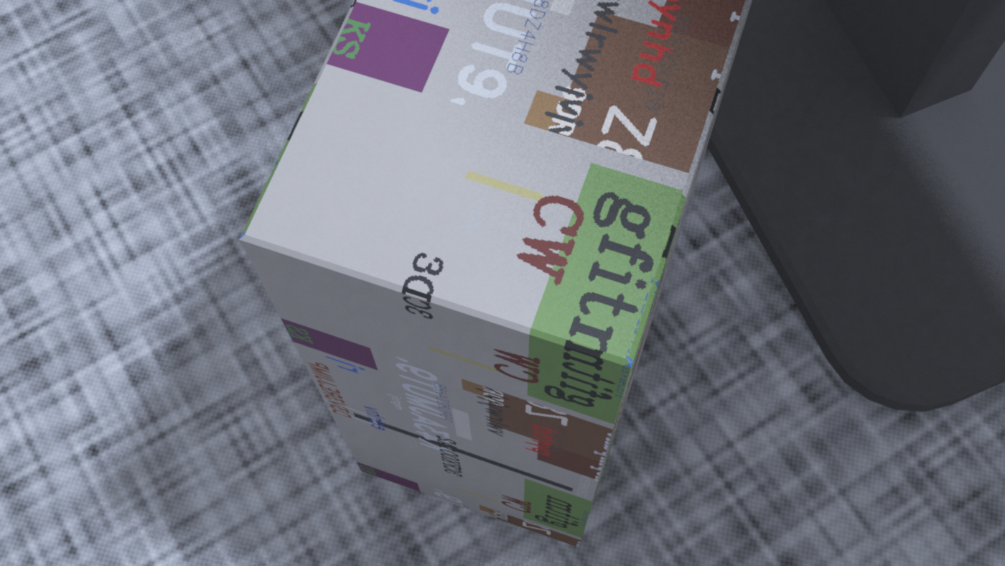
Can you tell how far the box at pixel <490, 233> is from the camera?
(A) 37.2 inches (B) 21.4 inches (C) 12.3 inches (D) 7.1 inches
D
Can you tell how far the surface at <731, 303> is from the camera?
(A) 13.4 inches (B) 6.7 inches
A
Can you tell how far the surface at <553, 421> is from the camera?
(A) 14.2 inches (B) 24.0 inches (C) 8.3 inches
C
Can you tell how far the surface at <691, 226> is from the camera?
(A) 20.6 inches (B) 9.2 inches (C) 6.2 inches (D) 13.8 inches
D
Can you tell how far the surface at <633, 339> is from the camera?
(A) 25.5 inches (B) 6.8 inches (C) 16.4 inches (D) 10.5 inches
B
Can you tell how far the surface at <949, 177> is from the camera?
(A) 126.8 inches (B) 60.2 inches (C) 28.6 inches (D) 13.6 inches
D
